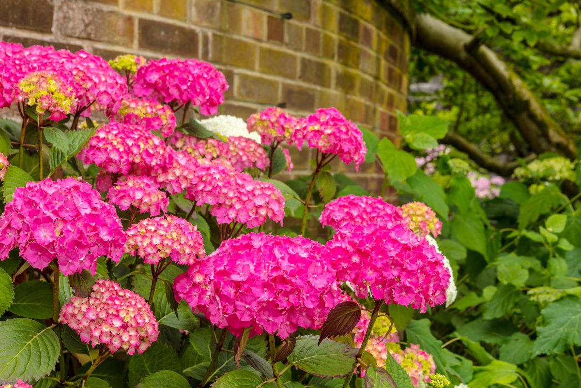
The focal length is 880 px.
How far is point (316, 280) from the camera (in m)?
1.687
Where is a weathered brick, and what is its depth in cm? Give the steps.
Position in the image: (168, 38)
Endpoints: (139, 31), (197, 46)
Apparent size = sqrt((197 - 139)^2 + (46 - 31)^2) = 60 px
True size ≈ 19.0 cm
Distance from the camera = focal length * true size / apparent size = 880 * 19.0 / 60 = 278.7 cm
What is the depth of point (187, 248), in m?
1.829
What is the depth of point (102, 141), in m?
1.987
